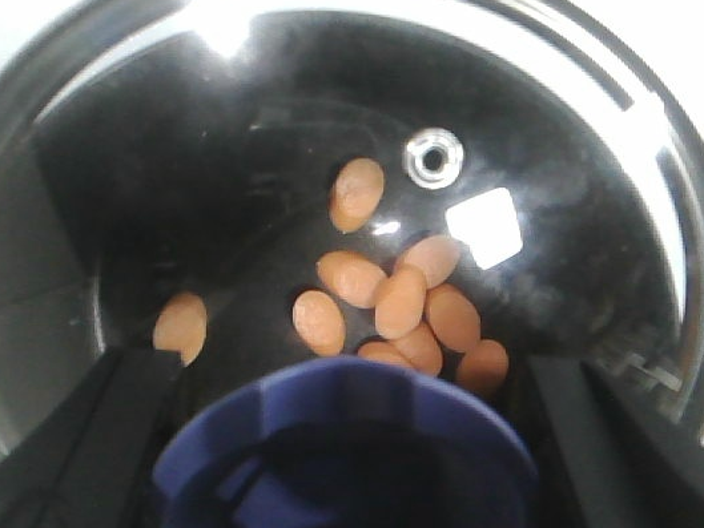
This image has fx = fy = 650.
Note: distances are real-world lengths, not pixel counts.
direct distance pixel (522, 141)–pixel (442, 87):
2.6 cm
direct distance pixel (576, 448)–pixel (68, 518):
6.3 cm
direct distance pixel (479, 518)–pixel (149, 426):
4.8 cm
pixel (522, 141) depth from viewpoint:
17.7 cm
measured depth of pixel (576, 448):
8.5 cm
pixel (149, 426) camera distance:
9.1 cm
